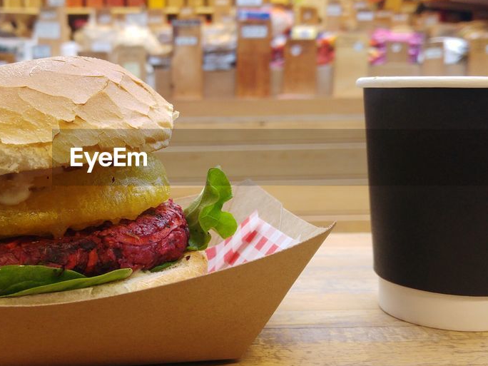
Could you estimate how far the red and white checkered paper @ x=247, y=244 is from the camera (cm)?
34.1 cm
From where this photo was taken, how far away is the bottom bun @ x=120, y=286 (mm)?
288 mm
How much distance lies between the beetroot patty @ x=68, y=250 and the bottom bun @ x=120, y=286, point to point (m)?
0.022 m
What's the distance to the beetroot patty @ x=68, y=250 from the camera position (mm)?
289 mm
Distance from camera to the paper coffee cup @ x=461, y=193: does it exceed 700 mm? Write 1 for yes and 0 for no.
0
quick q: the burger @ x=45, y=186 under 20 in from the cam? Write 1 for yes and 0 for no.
1
